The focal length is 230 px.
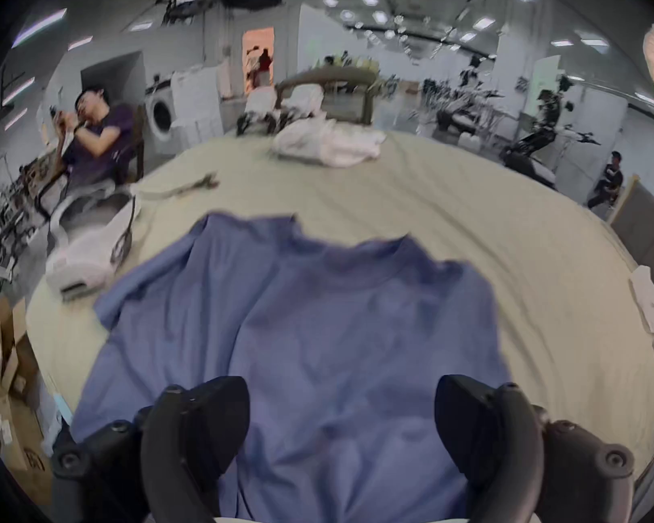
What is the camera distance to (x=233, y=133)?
2.535 ft

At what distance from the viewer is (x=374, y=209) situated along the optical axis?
1.248 feet

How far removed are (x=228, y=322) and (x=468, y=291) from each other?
0.908ft

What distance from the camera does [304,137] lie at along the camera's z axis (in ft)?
1.637

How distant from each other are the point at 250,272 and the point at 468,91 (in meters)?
4.227

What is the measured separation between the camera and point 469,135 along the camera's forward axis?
100.85 inches

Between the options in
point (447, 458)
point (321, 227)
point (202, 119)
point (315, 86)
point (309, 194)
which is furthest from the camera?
point (202, 119)

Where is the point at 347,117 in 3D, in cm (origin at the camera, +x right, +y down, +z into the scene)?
(10.0, -80.0, 110.5)

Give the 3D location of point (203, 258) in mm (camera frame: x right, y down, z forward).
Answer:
(-156, -5, 264)

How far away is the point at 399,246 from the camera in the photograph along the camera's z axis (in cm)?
29.2

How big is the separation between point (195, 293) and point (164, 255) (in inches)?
3.41

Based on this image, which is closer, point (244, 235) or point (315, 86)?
point (244, 235)

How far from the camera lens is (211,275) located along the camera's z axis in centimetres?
25.0

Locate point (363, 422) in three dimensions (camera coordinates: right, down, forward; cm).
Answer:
(2.9, 13.8, 16.2)

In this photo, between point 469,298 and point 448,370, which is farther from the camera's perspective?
point 469,298

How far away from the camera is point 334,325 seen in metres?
0.228

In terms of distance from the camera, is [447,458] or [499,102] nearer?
[447,458]

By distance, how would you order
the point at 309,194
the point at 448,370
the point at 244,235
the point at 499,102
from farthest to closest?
1. the point at 499,102
2. the point at 309,194
3. the point at 244,235
4. the point at 448,370

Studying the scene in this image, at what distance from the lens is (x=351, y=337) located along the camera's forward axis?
0.219 m

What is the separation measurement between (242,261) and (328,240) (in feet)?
0.396

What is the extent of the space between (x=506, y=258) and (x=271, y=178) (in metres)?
0.474

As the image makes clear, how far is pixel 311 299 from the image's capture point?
24.6 cm

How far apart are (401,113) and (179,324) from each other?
5151 millimetres
